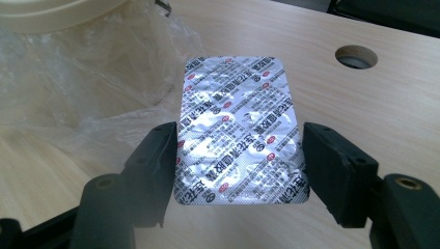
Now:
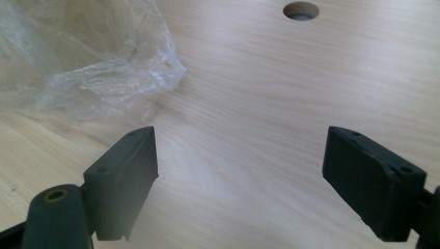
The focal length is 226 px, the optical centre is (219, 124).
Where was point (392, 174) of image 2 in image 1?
on the gripper
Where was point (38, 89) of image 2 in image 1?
[73, 127]
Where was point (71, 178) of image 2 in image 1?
hidden
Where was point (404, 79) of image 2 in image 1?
out of view
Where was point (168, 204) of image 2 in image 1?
out of view
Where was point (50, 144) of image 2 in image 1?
[77, 185]
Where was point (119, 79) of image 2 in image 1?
hidden
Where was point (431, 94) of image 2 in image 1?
out of view
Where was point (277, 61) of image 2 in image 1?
[328, 117]
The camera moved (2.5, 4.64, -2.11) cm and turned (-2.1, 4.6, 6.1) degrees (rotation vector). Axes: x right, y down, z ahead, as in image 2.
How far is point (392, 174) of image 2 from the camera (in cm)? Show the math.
In image 1: it moves with the camera, so can't triangulate
Depth by eye ≈ 6.6 cm
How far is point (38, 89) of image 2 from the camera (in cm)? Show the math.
In image 1: (73, 127)
Lens distortion: small
With the camera's turn undone = (73, 127) rotated by (2.1, -4.6, -6.1) degrees = (47, 136)
Shift in y = 136 - 89 = 47 px
Pixels from centre = 136 - 124 = 12 px
Depth = (focal length × move down - pixels from centre × move ahead) / shift = (226 × 4.64 - 12 × (-2.11)) / 47 = (1048.64 - (-25.32)) / 47 = 1073.96 / 47 = 22.9 cm
